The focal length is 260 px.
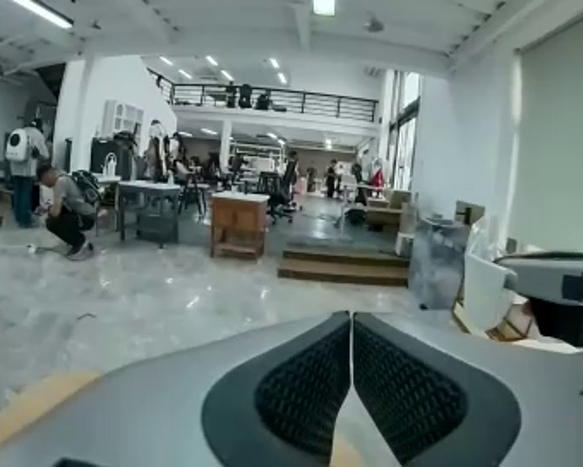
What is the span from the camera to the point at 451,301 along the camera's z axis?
2153 millimetres

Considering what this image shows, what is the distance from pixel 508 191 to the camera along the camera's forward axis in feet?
6.080

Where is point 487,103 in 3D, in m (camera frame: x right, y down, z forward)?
(1.973, -1.287, 1.937)

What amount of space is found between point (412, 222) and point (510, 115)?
220.6 cm

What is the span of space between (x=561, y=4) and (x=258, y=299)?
3.529 metres

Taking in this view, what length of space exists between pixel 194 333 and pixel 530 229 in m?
2.807

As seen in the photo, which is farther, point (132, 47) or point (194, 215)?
point (194, 215)

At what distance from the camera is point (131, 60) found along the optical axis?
4.082m

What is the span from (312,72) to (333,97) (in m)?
0.607

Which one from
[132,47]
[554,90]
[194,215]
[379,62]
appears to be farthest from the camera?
[194,215]

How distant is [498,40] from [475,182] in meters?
1.558

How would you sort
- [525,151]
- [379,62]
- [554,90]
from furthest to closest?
1. [379,62]
2. [525,151]
3. [554,90]

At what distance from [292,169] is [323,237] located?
121.1cm

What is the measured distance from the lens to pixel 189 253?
3.293 meters

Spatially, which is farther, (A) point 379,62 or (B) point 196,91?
(B) point 196,91

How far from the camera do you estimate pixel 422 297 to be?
228.9 centimetres

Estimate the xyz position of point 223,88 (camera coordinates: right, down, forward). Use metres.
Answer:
(-1.453, -2.814, 4.714)

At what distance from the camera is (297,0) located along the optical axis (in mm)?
1825

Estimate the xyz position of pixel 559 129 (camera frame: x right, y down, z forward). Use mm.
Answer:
(2050, -737, 1230)

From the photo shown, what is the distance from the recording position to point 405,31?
2.246 m

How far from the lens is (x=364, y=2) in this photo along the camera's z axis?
190.2 cm

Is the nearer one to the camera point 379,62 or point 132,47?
point 379,62

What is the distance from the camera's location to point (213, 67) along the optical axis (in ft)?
14.776
